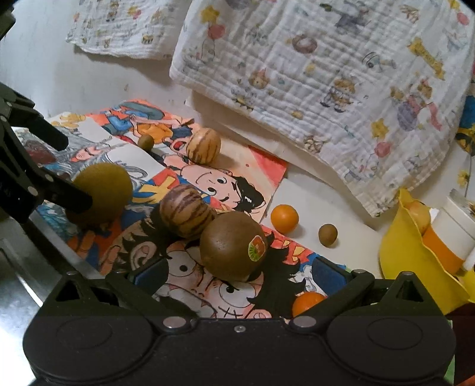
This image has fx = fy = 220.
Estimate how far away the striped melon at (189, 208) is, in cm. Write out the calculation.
Actual size ≈ 4.3 cm
Endpoints: (168, 230), (201, 197)
Apparent size = √((201 - 168)² + (230 - 197)²) = 47 px
Distance from the camera = focal length × actual size / apparent size = 220 × 4.3 / 47 = 20.1 cm
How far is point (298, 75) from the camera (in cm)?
27.9
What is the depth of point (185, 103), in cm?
36.2
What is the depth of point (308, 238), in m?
0.281
